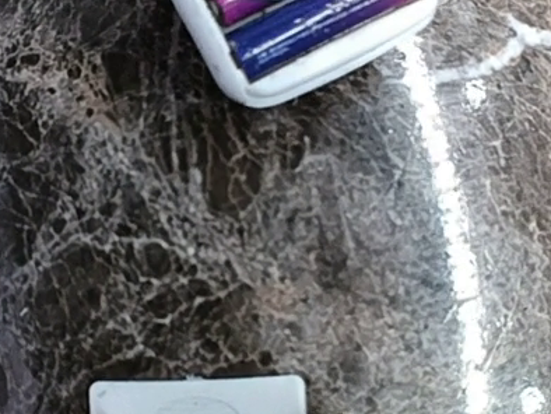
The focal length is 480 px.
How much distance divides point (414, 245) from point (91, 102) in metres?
0.085

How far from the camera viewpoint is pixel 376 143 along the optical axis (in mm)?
113

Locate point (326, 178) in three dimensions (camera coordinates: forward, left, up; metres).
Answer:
(0.111, -0.012, 0.007)

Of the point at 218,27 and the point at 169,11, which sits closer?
the point at 218,27

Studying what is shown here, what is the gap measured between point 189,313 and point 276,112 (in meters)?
0.051

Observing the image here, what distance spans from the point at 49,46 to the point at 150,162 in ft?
0.141

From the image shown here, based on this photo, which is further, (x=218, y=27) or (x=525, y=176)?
(x=525, y=176)

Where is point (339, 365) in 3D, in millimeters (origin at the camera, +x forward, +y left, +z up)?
(106, -15, -36)

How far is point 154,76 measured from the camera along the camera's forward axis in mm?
111

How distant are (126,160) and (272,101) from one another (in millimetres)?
40

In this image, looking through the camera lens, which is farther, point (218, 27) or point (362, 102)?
point (362, 102)

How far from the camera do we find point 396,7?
0.297 ft

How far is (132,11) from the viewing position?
113 mm

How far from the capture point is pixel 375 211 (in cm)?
11.1

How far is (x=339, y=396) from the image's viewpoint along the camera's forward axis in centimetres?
10.5

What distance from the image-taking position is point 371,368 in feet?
0.349

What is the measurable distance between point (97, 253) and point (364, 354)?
66 mm

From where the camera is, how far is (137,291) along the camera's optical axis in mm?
105

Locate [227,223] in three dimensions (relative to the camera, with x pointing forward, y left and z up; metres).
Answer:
(0.108, 0.011, -0.004)

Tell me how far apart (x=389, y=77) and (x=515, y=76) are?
3.8cm

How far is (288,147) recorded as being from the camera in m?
0.111
